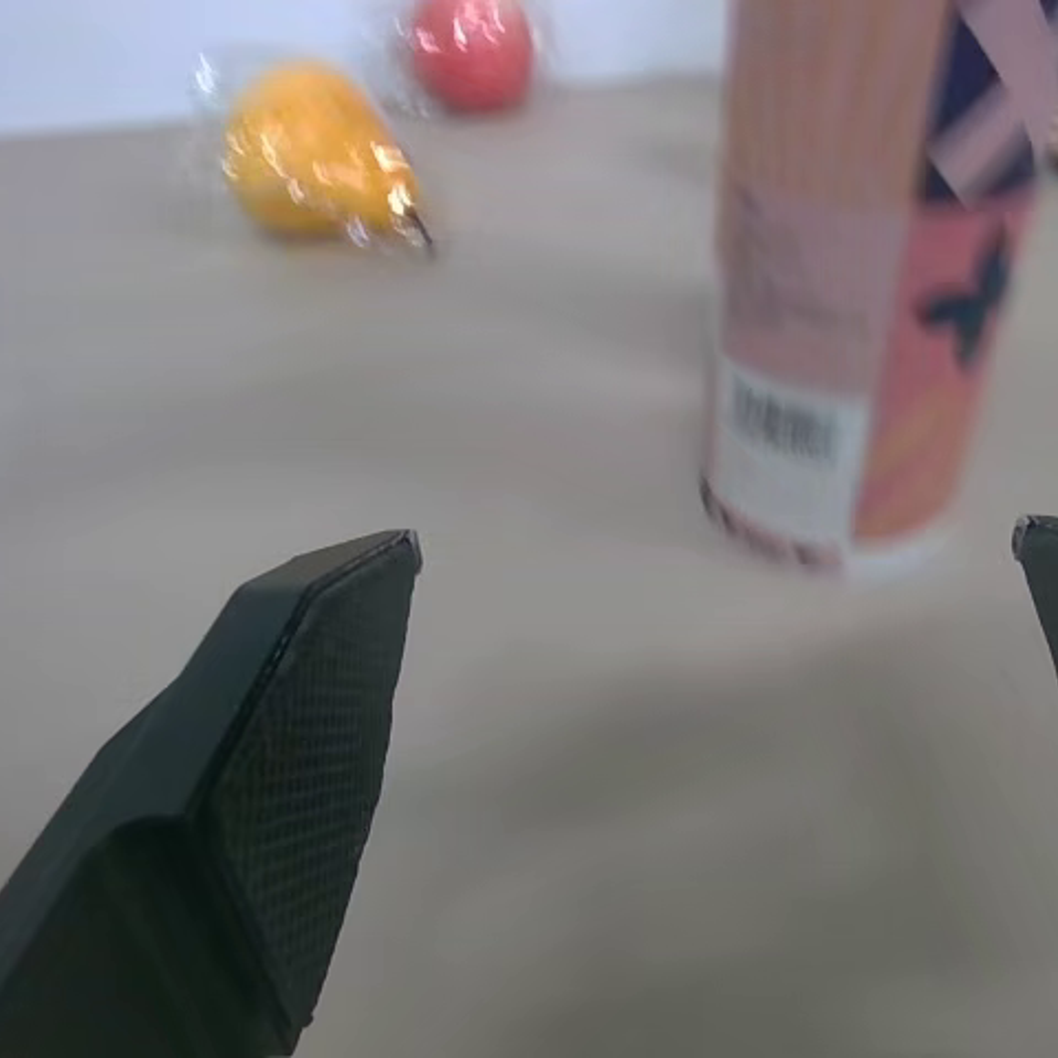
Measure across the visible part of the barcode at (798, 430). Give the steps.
Physical size: about 2.4 cm
Endpoints: (732, 405), (837, 445)
Size in the image = sqrt((837 - 732)^2 + (445 - 405)^2) = 112 px
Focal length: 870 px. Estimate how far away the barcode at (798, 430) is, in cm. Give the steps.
Distance = focal length * physical size / size in the image = 870 * 2.4 / 112 = 18.6 cm
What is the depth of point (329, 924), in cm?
7.5
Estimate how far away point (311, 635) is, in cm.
7.2
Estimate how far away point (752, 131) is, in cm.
15.4
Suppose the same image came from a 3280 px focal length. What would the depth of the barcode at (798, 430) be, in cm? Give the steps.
Distance = focal length * physical size / size in the image = 3280 * 2.4 / 112 = 70.3 cm
